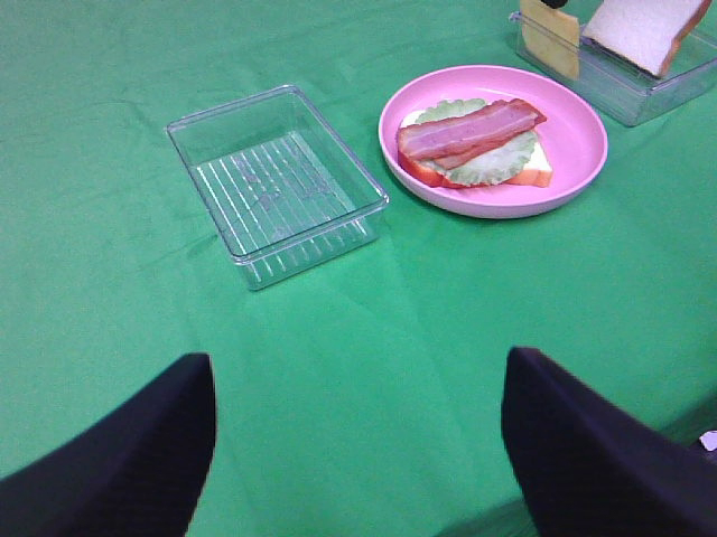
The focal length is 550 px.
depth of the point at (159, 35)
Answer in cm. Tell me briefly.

The depth is 71 centimetres.

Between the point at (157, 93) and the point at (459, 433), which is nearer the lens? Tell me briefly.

The point at (459, 433) is the nearer one.

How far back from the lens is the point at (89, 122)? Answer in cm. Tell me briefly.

The point at (89, 122) sits about 59 centimetres away.

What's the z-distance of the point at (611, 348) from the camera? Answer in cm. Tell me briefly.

Estimated at 40 centimetres.

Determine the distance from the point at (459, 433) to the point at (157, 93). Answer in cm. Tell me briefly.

I get 49 centimetres.

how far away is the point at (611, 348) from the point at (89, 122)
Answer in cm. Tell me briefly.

Close to 55 centimetres.

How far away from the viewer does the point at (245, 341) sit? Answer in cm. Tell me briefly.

About 41 centimetres from the camera.

